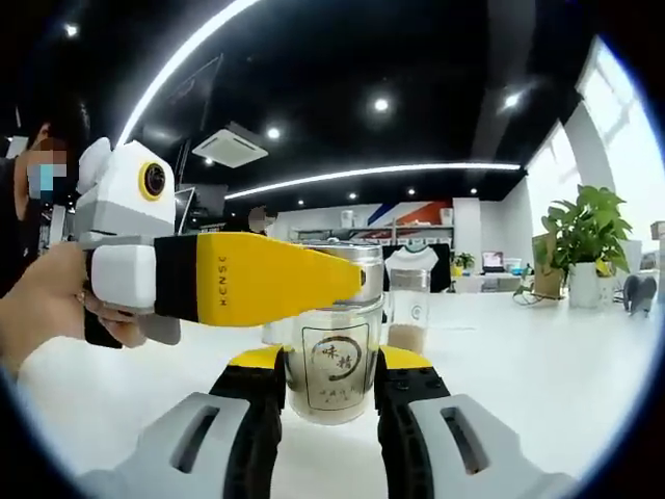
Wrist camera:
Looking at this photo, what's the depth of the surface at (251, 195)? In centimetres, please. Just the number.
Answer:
525.8
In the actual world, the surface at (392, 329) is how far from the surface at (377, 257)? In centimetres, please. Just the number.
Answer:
20.9
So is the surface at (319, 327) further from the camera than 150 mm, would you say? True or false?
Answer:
False
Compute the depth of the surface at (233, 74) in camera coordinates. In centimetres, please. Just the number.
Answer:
164.3
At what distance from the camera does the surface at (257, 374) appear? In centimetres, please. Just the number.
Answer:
7.6
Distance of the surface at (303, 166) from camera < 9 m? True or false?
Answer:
True
